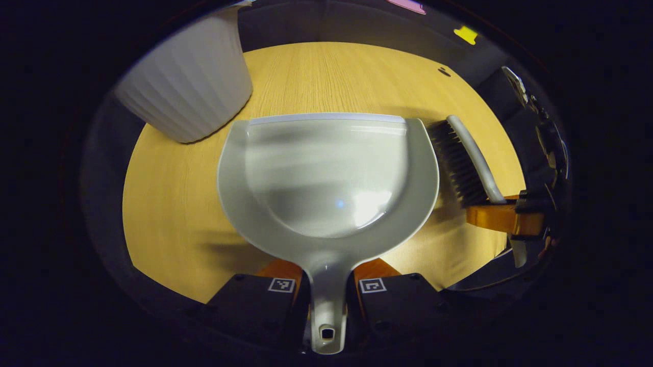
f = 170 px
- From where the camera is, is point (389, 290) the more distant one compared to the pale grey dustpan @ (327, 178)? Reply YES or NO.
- NO.
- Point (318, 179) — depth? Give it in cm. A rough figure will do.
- Roughly 14 cm.
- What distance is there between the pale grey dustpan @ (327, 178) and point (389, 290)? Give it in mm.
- ~106 mm
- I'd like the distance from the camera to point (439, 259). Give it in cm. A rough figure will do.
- Point (439, 259) sits about 13 cm away.
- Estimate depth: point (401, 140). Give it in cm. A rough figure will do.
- It's roughly 14 cm from the lens.
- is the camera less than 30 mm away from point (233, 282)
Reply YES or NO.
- NO.
